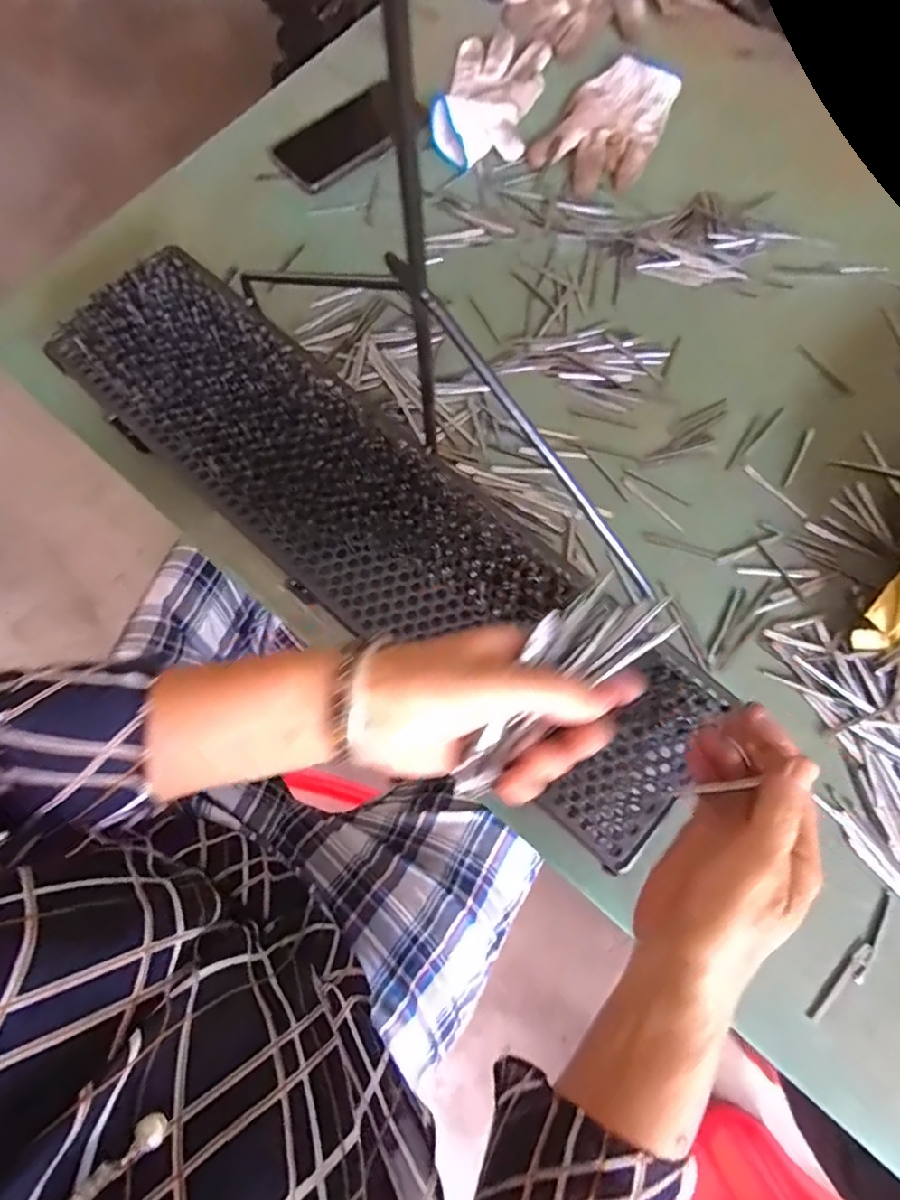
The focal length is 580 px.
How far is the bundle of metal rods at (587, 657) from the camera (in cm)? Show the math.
Endpoints: (452, 784), (669, 597)
True size ≈ 13.7 cm
Size in the image = √((669 - 452)² + (784 - 597)²) = 286 px
Distance = focal length × true size / size in the image = 580 × 13.7 / 286 = 27.8 cm
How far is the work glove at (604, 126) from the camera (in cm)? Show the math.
Endpoints: (655, 65), (574, 193)
True size ≈ 16.0 cm
Size in the image = √((655 - 574)² + (193 - 65)²) = 151 px
Distance = focal length × true size / size in the image = 580 × 16.0 / 151 = 61.5 cm
